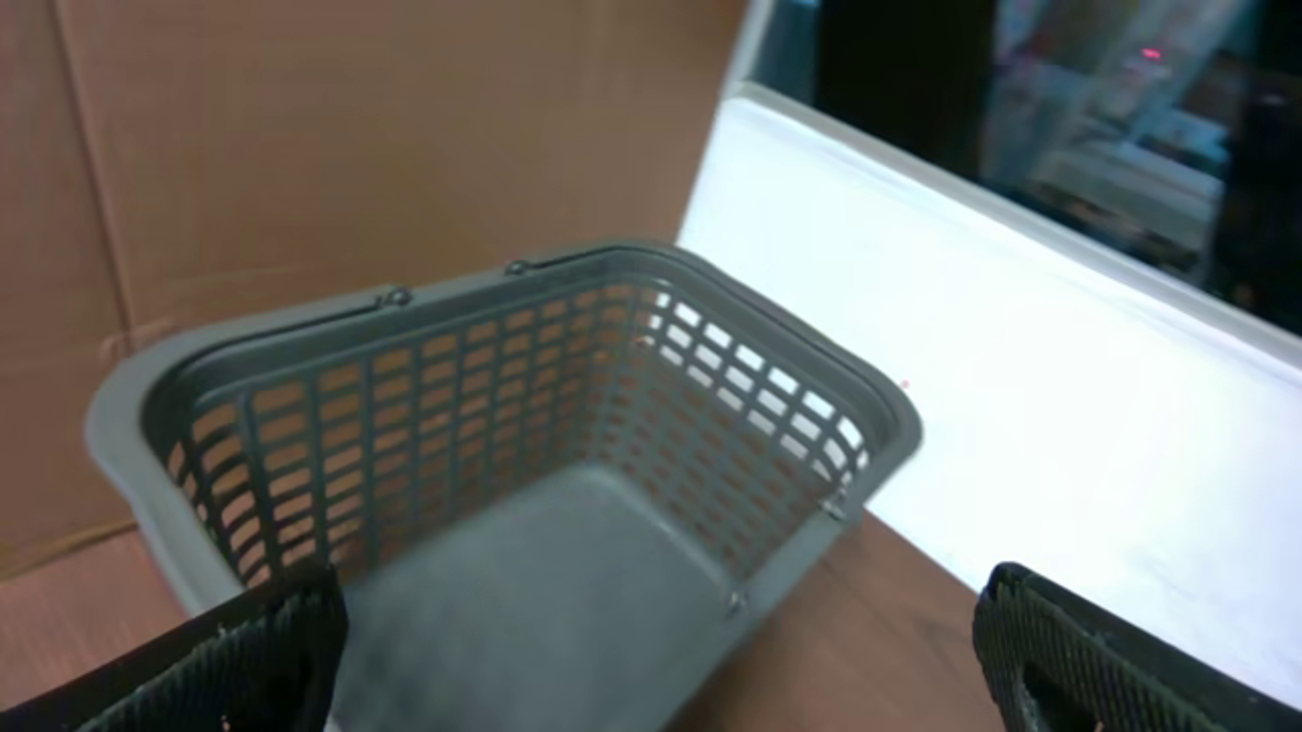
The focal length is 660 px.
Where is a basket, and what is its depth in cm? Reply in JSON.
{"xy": [572, 448], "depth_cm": 66.7}
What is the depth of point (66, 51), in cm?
35.5
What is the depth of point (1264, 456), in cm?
53.6
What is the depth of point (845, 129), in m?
0.728
